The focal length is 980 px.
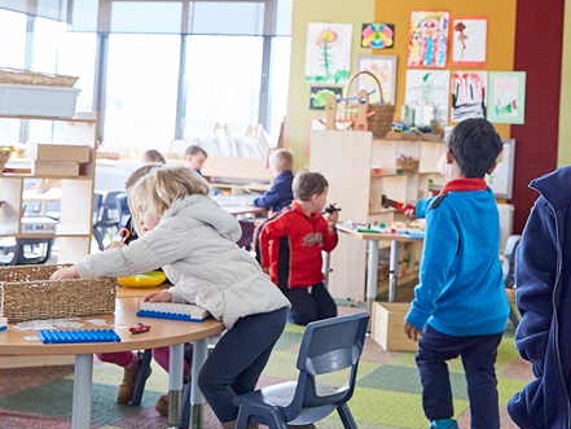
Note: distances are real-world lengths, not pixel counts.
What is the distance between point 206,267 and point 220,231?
14 cm

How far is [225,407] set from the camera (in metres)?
3.31

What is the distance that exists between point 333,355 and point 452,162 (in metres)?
1.02

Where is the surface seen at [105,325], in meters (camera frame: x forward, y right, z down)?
(3.08, -0.56, 0.35)

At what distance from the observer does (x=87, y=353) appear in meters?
2.87

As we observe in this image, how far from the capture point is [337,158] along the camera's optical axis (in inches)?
295

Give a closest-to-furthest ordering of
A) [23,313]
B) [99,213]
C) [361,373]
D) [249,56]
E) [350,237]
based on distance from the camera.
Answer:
[23,313] < [361,373] < [350,237] < [99,213] < [249,56]

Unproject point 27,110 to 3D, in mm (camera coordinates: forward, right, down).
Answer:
(4892, -1265, -510)

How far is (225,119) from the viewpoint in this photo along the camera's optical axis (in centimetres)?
1110

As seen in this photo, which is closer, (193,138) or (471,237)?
(471,237)

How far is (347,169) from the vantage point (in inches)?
294

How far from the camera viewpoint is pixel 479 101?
31.5 feet

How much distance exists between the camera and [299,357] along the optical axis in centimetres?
308

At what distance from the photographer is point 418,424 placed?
4259 mm

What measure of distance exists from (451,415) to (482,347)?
1.02 ft

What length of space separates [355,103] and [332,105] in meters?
0.18

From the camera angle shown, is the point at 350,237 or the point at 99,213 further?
the point at 99,213

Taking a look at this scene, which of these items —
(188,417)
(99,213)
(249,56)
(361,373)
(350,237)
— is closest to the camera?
(188,417)

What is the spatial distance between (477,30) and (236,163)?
8.88 feet

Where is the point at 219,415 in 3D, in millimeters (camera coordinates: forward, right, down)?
(3336, -222, 679)

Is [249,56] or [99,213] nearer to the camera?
[99,213]

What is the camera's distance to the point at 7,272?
345 centimetres

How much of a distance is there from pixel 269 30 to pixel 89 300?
25.9ft
